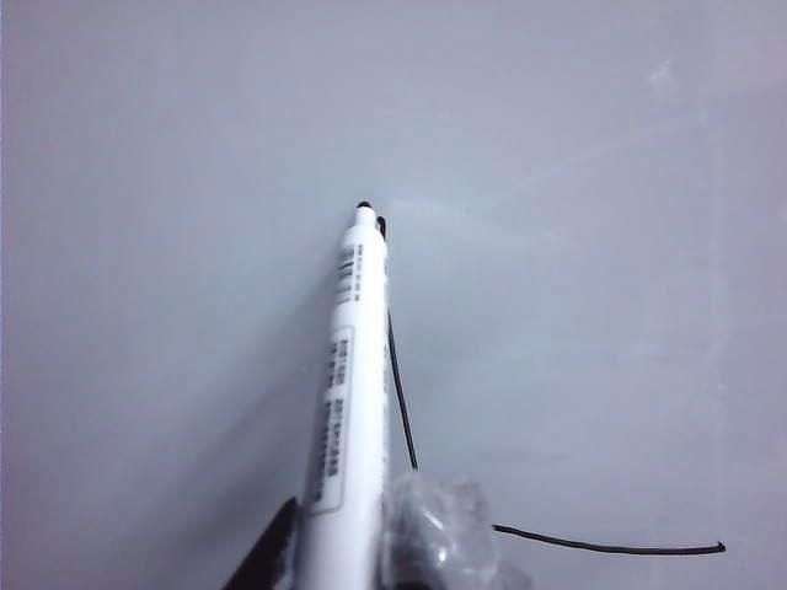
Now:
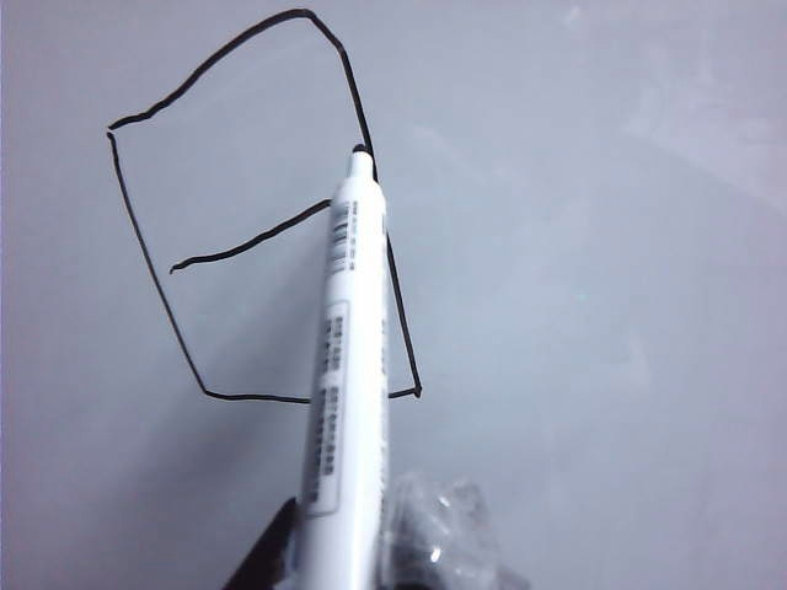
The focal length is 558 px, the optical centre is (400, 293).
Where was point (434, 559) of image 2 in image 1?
moved
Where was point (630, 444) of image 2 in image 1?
out of view
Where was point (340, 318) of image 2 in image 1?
moved
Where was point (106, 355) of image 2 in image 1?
hidden
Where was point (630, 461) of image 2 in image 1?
out of view
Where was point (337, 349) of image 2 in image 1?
moved
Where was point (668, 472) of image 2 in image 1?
out of view
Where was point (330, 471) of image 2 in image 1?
moved
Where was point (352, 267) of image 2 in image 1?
moved
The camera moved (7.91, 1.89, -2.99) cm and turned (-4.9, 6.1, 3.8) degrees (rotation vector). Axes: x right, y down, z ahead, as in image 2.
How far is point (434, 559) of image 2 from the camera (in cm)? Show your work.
Same point in image 1: it moved, so can't triangulate
Depth: about 8.3 cm
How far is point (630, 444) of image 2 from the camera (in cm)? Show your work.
Same point in image 1: out of view, so can't triangulate
Depth: about 21.4 cm
